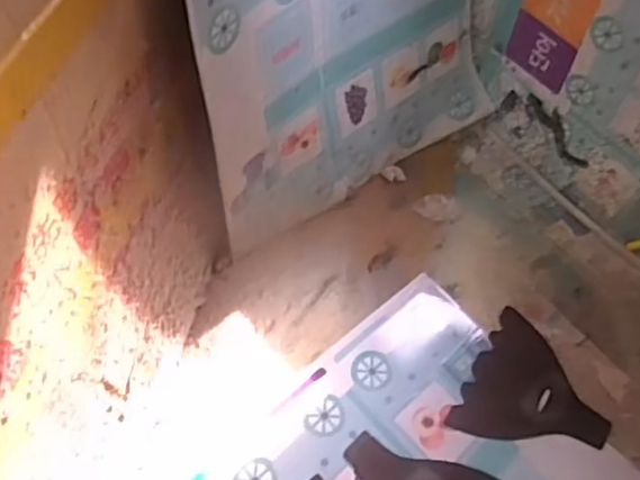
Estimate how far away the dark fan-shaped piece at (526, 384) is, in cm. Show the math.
Edge pixels: (473, 363), (610, 432)
True span ≈ 15.2 cm
Span in pixels = √((610 - 473)² + (432 - 363)²) = 153 px
Focal length ≈ 660 px
Depth = focal length × true span / span in pixels = 660 × 15.2 / 153 = 65.6 cm
